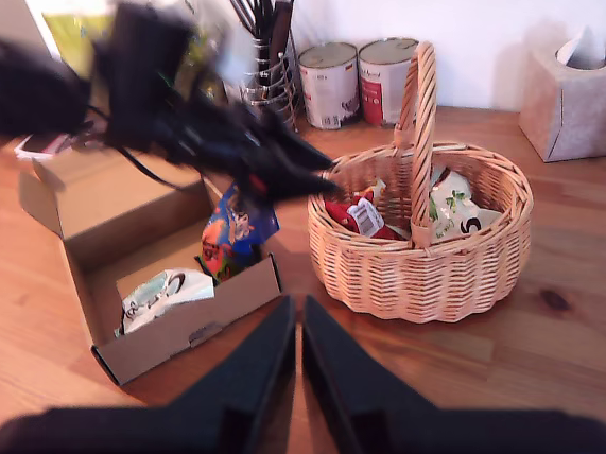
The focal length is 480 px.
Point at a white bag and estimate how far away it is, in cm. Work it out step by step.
Location: (165, 297)
Endpoints: (123, 311), (207, 275)
Span in the image = √((207 − 123)² + (311 − 275)²) = 91 px
Actual span ≈ 9.3 cm
Depth = focal length × actual span / span in the image = 480 × 9.3 / 91 = 49.1 cm
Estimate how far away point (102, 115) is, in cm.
35.4
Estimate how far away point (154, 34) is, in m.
0.332
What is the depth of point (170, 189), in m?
0.655
